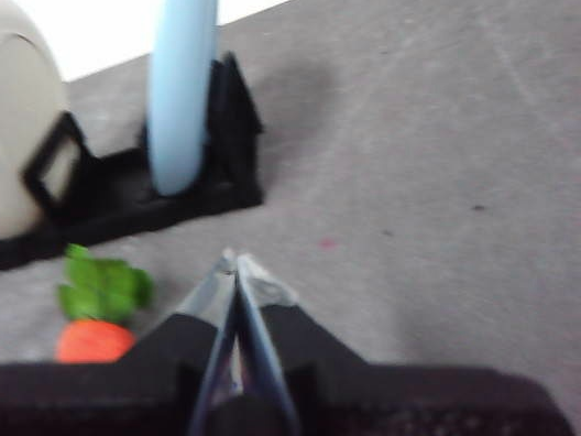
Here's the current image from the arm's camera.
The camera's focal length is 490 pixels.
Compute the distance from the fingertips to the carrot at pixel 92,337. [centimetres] 17.1
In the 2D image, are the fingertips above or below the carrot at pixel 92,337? above
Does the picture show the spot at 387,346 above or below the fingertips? below
